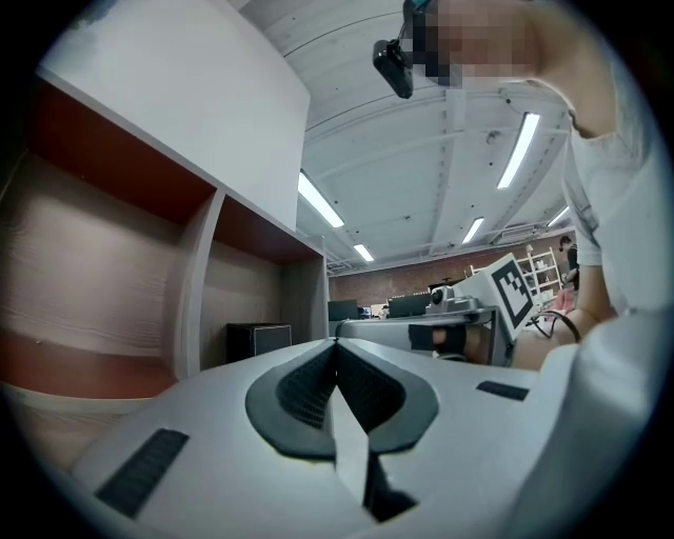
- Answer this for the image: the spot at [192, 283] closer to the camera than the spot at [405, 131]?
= yes
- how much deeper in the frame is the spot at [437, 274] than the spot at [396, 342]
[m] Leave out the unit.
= 4.08
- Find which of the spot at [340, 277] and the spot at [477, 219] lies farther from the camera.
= spot at [340, 277]
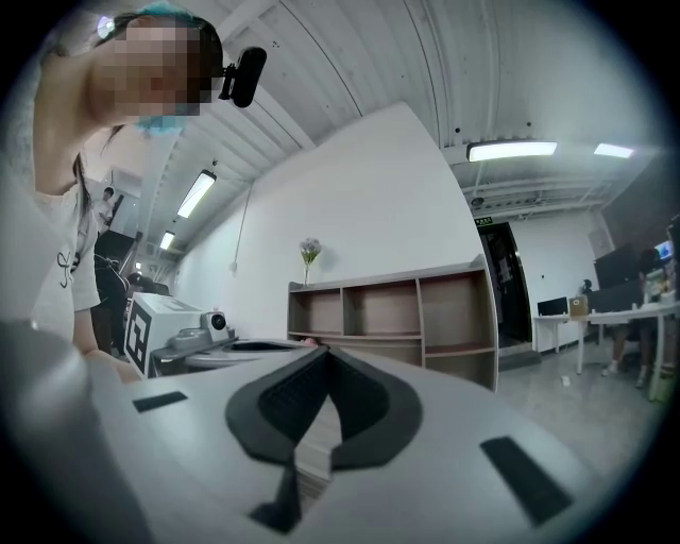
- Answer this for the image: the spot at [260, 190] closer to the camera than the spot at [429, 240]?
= no
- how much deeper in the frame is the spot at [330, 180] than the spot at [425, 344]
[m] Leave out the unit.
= 0.52
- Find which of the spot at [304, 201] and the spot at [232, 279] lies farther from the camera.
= spot at [232, 279]
